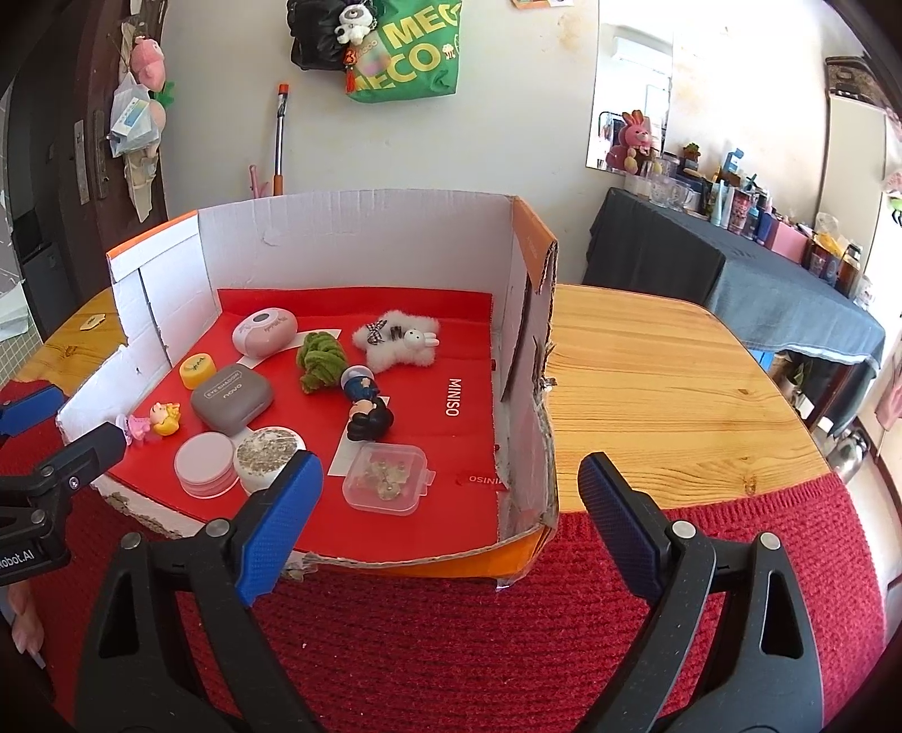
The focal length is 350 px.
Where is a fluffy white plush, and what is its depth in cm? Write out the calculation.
Position in the image: (397, 342)
Opposite edges: (355, 346), (438, 334)
Apparent size = sqrt((438 - 355)^2 + (346 - 334)^2) = 84 px
Real size ≈ 6.1 cm
Distance from the camera = focal length * real size / apparent size = 350 * 6.1 / 84 = 25.4 cm
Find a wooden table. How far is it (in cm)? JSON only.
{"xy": [665, 396], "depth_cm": 23.1}
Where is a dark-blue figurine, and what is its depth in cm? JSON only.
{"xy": [365, 400], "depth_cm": 17.8}
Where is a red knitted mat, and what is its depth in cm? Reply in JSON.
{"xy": [451, 619], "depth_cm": 11.0}
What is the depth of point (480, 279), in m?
0.259
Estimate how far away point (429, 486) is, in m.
0.152
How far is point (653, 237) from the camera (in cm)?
74.4
